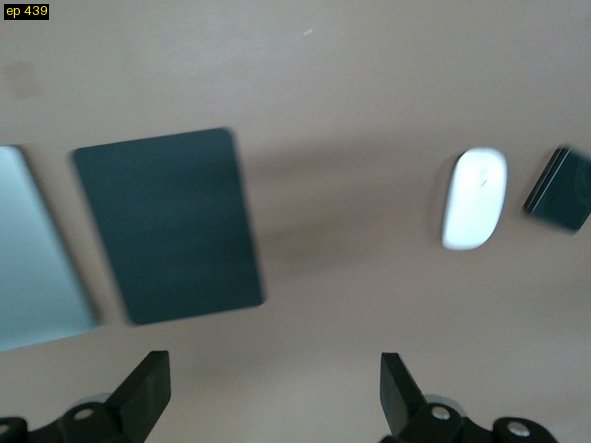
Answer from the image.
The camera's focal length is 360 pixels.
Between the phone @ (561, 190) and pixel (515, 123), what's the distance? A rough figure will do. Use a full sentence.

The vector from the phone @ (561, 190) to pixel (515, 123) has a length of 10 centimetres.

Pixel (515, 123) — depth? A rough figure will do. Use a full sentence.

The camera sees pixel (515, 123) at a depth of 39 centimetres.

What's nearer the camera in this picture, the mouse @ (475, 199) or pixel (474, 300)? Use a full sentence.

Of the two, the mouse @ (475, 199) and pixel (474, 300), the one nearest the camera is the mouse @ (475, 199).

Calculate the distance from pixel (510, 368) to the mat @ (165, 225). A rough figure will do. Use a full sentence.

In the real scene, pixel (510, 368) and the mat @ (165, 225) are separated by 50 centimetres, point to point.

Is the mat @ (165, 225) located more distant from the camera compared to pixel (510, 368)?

no

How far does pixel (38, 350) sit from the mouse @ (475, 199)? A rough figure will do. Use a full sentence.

Measured in 3D, the distance from the mouse @ (475, 199) to pixel (38, 350) is 53 centimetres.

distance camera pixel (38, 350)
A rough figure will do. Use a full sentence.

The distance between the lens and pixel (38, 350) is 41 centimetres.

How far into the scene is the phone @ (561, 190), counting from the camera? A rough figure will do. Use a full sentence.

The phone @ (561, 190) sits 41 centimetres from the camera.

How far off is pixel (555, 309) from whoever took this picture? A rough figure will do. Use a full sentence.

In camera coordinates, pixel (555, 309) has a depth of 48 centimetres.

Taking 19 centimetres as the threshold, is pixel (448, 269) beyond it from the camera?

yes

